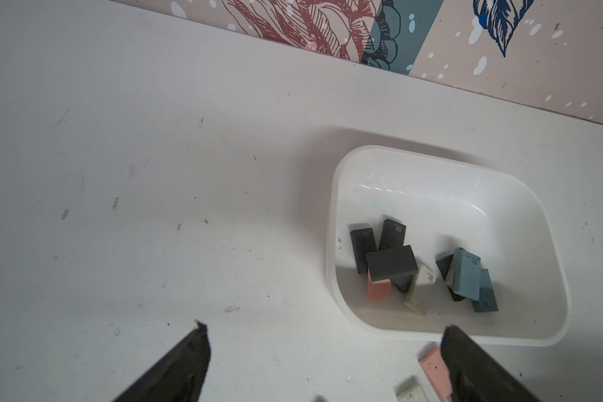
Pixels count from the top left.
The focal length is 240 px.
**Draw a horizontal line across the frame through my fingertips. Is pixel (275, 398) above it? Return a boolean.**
False

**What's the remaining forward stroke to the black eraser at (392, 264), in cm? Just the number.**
11.8

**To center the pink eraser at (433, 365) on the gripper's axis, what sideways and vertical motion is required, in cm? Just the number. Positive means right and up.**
11.1, -15.9

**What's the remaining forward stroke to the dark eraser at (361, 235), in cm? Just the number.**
15.9

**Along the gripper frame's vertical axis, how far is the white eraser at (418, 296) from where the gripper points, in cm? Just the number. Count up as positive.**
-11.2

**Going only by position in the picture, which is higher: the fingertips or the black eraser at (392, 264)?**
The black eraser at (392, 264)

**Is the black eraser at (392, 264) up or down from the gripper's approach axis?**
down

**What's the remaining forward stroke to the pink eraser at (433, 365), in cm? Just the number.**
8.4

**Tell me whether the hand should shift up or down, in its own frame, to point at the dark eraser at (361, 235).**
down

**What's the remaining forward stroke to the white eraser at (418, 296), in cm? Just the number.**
12.3

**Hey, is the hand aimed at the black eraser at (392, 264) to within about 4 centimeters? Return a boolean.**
False

